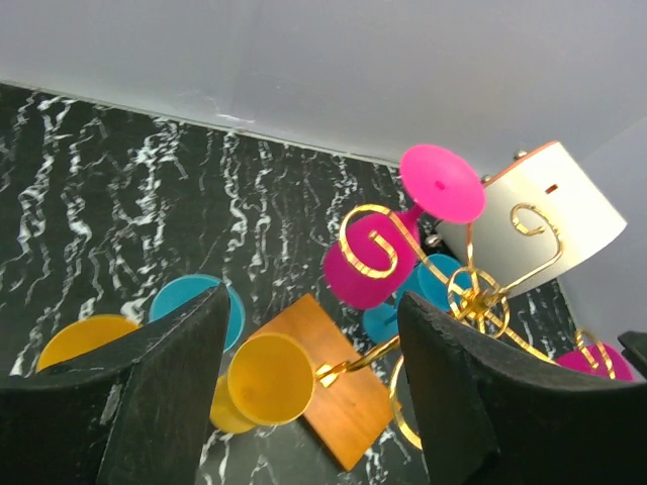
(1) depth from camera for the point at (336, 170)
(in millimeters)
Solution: Depth: 763 millimeters.
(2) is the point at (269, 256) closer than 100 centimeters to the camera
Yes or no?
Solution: yes
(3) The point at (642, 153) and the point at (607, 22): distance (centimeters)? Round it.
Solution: It's about 31 centimeters.
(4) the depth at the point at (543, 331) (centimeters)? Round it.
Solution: Approximately 77 centimeters.
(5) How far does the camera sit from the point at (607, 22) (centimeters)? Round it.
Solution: 62 centimeters or so.
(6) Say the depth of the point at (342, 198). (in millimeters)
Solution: It's about 734 millimeters away.
